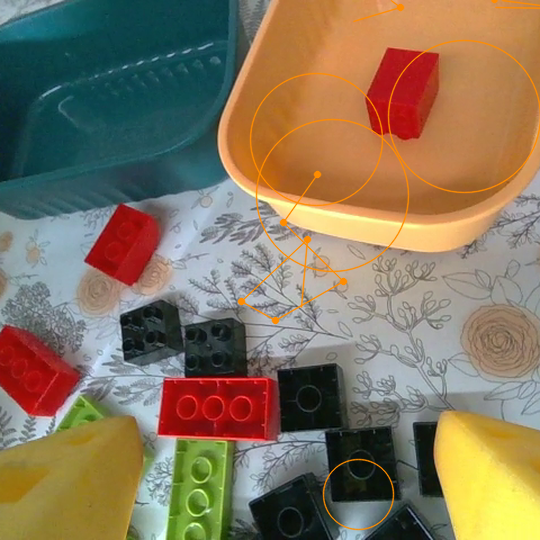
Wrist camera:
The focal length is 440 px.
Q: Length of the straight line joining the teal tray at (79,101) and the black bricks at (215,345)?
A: 27.6 centimeters
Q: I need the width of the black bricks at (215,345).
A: 3.6 centimeters
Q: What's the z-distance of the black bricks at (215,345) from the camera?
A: 25.1 centimeters
